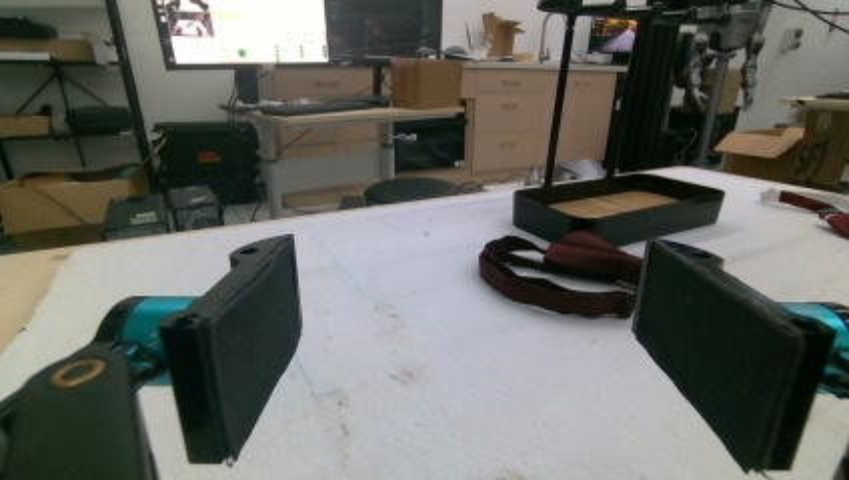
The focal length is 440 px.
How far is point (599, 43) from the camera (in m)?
3.246
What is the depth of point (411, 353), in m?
0.225
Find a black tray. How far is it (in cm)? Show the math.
Position in the image: (691, 213)
Edge pixels: (513, 209), (719, 209)
Size in the image = 719 - 513 = 206 px
True size: about 20.1 cm
Depth = focal length * true size / size in the image = 440 * 20.1 / 206 = 42.9 cm
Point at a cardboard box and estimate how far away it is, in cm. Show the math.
Position in the image: (425, 79)
Edge pixels: (393, 83), (461, 83)
Size in the image = 461 - 393 = 68 px
True size: about 26.5 cm
Depth = focal length * true size / size in the image = 440 * 26.5 / 68 = 171.5 cm
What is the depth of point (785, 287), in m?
0.296
